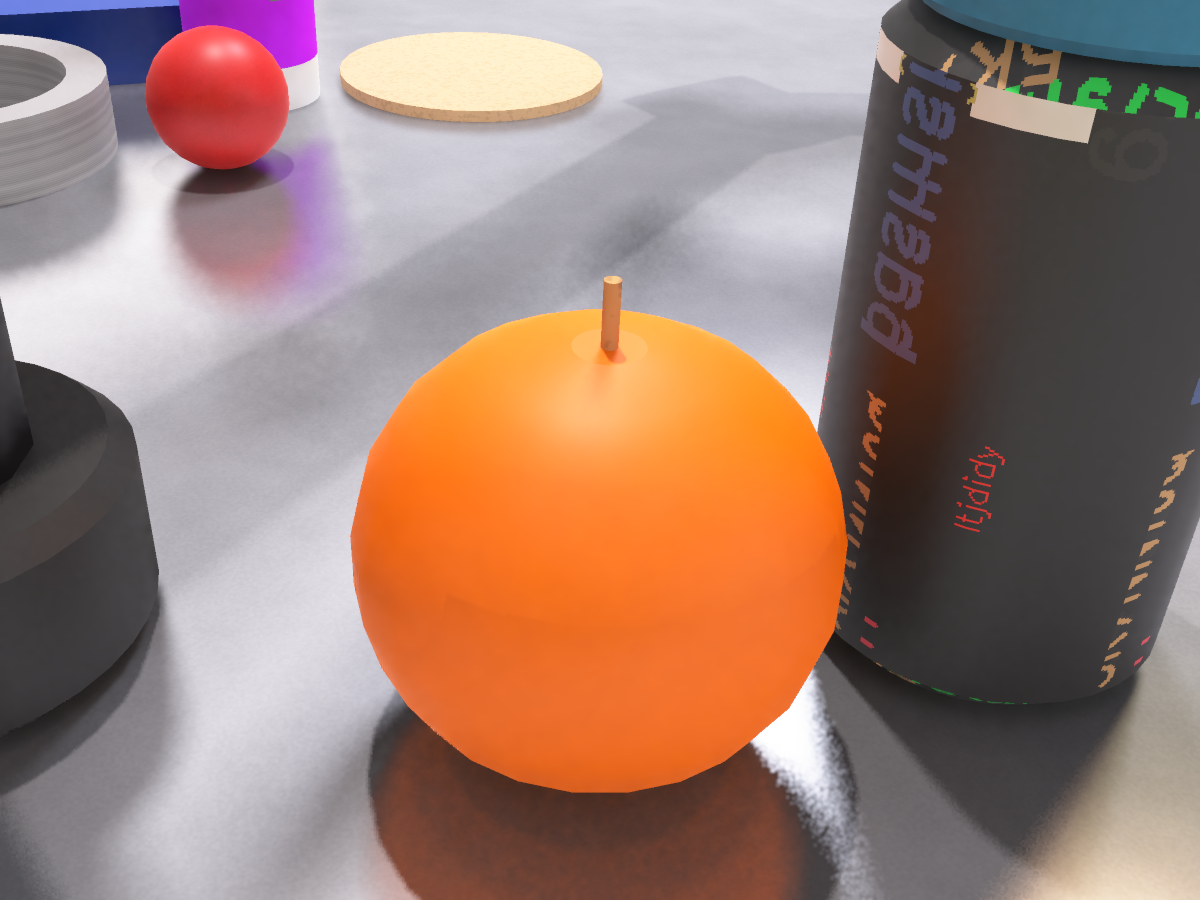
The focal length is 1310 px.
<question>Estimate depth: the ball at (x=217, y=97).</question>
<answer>385mm</answer>
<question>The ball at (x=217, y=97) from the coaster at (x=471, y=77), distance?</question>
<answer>129mm</answer>
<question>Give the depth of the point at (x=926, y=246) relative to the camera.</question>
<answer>186mm</answer>
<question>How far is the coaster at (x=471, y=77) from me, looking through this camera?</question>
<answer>490mm</answer>
